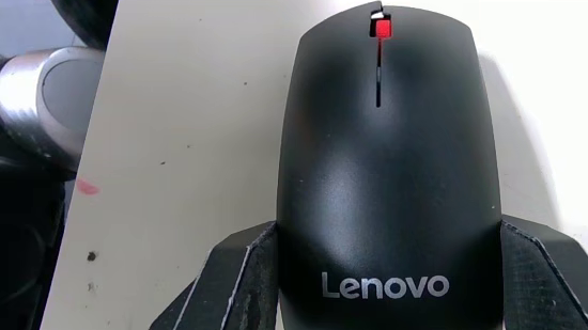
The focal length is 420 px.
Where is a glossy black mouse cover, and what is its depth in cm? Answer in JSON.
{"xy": [390, 210], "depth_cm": 8.5}
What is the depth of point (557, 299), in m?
0.065
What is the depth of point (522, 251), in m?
0.080
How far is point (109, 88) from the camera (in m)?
0.148
